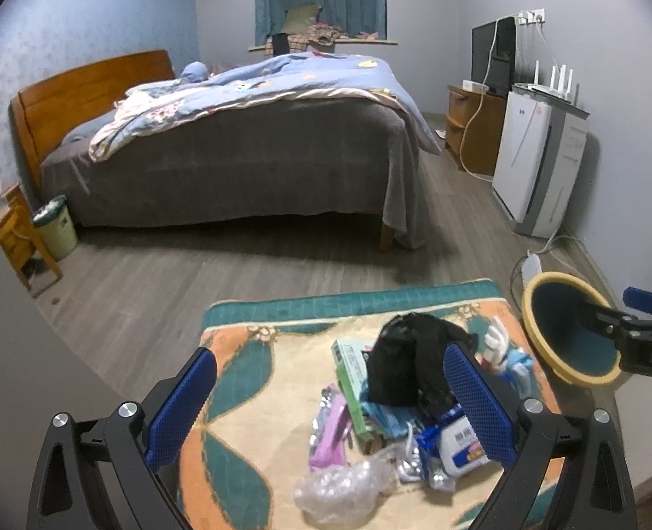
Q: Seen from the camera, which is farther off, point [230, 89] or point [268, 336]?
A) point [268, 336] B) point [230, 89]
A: B
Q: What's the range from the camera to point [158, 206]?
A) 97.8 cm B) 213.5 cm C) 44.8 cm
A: A
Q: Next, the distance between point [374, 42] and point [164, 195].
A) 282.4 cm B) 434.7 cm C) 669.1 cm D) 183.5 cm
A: A
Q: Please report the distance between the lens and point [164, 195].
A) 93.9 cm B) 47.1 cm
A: A
